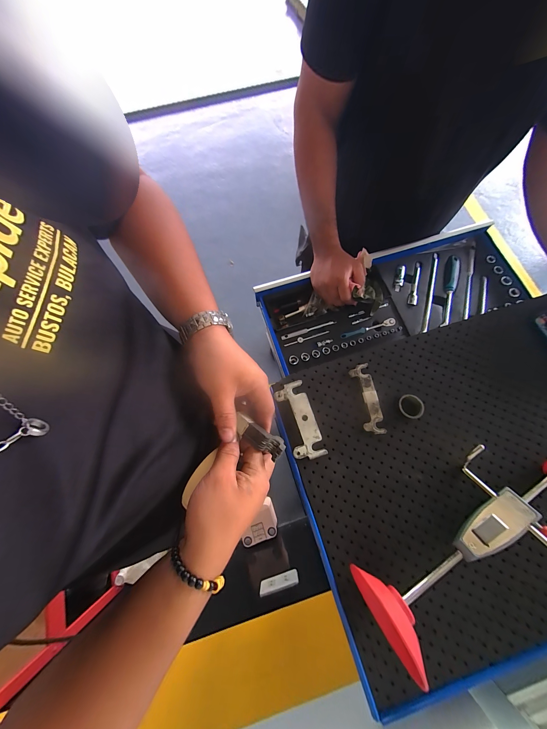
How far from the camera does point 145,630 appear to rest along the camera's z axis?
7.79 inches

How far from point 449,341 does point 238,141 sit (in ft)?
7.644

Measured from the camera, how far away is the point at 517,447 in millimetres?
399

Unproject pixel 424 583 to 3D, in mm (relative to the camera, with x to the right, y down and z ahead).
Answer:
(193, 281, 310)

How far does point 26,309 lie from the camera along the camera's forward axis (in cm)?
14.6

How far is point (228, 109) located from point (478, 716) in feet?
10.345

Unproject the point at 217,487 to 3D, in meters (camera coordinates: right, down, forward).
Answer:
(-0.053, 0.118, 0.232)

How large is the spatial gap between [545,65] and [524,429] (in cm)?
52.0

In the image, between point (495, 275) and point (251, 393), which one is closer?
point (251, 393)

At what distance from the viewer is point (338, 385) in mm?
433

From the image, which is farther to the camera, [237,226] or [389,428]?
[237,226]

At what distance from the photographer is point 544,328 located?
0.441 m

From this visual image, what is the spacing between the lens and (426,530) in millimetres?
367

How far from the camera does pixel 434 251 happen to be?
0.595 meters

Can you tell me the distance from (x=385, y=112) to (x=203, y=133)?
214.3 centimetres

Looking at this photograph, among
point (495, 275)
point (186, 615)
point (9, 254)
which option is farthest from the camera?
point (495, 275)

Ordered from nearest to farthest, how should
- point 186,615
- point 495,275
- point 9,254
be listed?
point 9,254, point 186,615, point 495,275

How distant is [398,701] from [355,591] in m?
0.116

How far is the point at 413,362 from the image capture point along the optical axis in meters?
0.441

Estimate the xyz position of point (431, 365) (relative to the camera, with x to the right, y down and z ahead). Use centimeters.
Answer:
(28.7, 0.2, 44.0)

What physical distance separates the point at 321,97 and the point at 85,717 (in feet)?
2.624

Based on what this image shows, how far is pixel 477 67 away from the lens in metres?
0.372

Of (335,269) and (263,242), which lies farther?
(263,242)
